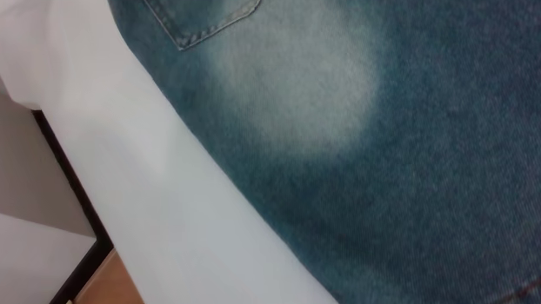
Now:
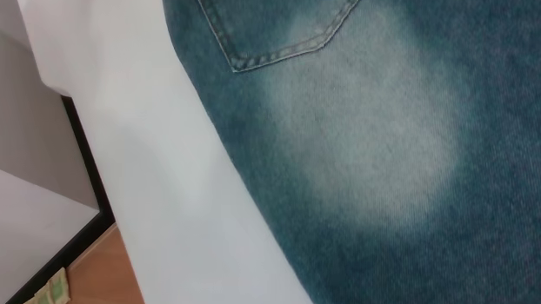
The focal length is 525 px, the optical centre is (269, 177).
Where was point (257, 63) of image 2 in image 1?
[199, 38]
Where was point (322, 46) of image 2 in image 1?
[253, 10]
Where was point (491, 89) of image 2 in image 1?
[399, 14]
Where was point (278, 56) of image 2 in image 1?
[217, 28]
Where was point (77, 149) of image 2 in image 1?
[65, 184]
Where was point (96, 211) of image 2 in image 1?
[94, 239]
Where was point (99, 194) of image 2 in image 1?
[93, 221]
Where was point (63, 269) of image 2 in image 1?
[69, 302]
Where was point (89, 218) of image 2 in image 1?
[87, 248]
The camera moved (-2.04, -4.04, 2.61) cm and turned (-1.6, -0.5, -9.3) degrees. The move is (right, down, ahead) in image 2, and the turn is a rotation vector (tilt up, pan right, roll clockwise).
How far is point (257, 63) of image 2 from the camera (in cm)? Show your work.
Match in image 1: (199, 38)
Lens distortion: small
Without the rotation = (199, 38) rotated by (1.6, 0.5, 9.3) degrees = (228, 13)
Parallax in y = 13 - 63 = -50 px
Pixels from centre = 13 - 177 = -164 px
Depth = (focal length × move down - pixels from centre × move ahead) / parallax = (525 × (-4.04) - (-164) × 2.61) / (-50) = (-2121 - (-428.04)) / (-50) = -1692.96 / (-50) = 33.9 cm
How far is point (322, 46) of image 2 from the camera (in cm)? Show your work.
Match in image 1: (253, 10)
Lens distortion: small
Without the rotation = (253, 10) rotated by (1.6, 0.5, 9.3) degrees = (286, -6)
Parallax in y = -6 - 46 = -52 px
Pixels from centre = -6 - 177 = -183 px
Depth = (focal length × move down - pixels from centre × move ahead) / parallax = (525 × (-4.04) - (-183) × 2.61) / (-52) = (-2121 - (-477.63)) / (-52) = -1643.37 / (-52) = 31.6 cm
